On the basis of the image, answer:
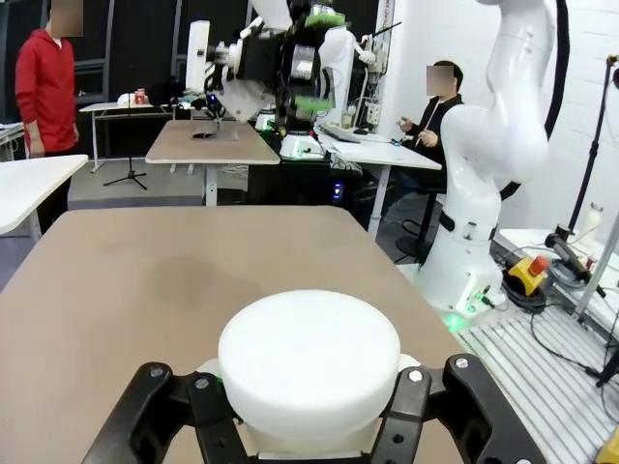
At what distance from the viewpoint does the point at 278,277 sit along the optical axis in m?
0.47

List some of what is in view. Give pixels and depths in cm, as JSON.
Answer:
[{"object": "cap", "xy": [310, 353], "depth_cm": 9.5}]

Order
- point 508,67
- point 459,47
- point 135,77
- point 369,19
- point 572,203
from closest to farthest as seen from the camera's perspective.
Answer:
point 508,67
point 572,203
point 459,47
point 135,77
point 369,19

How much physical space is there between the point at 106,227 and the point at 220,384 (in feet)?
1.84

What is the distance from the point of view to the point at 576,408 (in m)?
0.43

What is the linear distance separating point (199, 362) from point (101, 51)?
13.838 ft

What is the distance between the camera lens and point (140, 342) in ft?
1.08

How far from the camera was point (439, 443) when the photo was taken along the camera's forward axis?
25.8 centimetres

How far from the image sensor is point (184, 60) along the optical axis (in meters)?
3.35

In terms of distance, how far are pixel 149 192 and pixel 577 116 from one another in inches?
140.64

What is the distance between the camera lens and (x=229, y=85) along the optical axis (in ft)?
1.24

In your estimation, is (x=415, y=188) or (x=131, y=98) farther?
(x=131, y=98)

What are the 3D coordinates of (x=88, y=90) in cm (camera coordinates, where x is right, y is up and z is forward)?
(-258.0, 174.4, 329.2)

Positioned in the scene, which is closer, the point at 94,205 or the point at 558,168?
the point at 558,168

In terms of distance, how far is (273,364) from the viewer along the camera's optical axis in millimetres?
91

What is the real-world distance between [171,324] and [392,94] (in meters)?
4.47

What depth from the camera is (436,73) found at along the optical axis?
6.744 feet

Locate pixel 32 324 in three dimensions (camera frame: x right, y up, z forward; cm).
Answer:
(-32.6, -10.1, 31.4)
